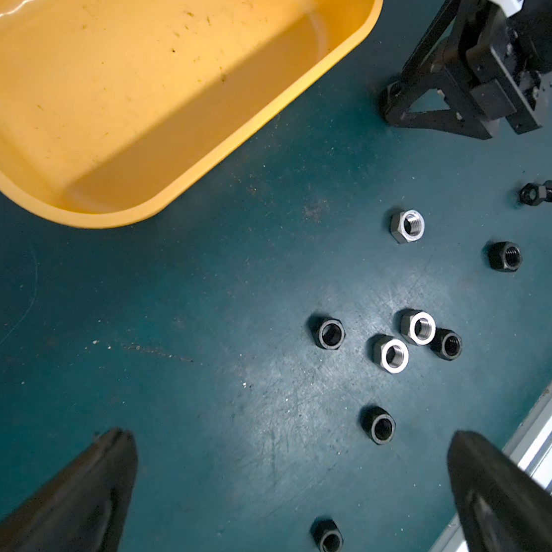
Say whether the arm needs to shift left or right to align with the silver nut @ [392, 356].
Right.
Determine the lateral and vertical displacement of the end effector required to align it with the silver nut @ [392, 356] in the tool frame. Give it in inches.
Right 3.1 inches, then down 3.7 inches.
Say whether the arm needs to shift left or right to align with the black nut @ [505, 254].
Right.
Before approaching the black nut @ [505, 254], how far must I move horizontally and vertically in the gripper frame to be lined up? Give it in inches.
Right 7.6 inches, then down 1.7 inches.
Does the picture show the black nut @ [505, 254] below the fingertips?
No.
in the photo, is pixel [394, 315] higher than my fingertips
Yes.
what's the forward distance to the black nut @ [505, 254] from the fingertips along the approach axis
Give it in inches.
8.2 inches.
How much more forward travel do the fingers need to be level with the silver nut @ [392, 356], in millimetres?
141 millimetres.
